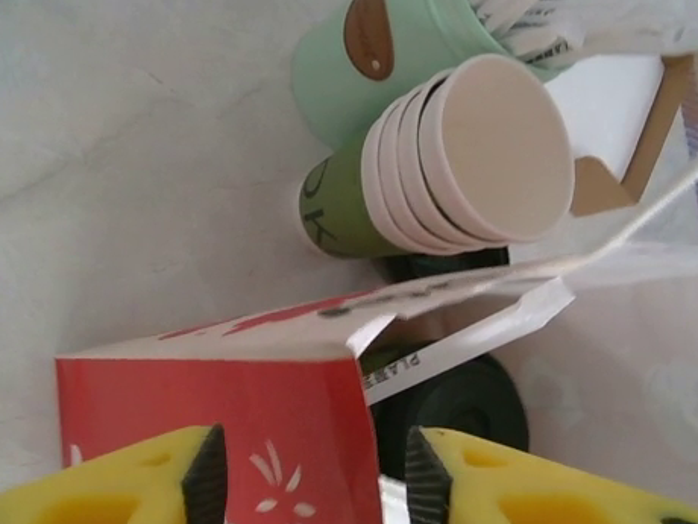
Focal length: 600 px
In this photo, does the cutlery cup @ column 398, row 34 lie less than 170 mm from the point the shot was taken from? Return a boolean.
False
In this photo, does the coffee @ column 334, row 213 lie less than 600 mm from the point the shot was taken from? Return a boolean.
True
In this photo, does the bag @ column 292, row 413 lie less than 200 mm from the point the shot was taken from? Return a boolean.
True
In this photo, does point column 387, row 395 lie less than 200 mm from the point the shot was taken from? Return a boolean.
False
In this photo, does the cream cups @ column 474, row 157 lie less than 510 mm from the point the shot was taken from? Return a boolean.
True
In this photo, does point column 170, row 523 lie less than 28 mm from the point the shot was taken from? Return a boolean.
False
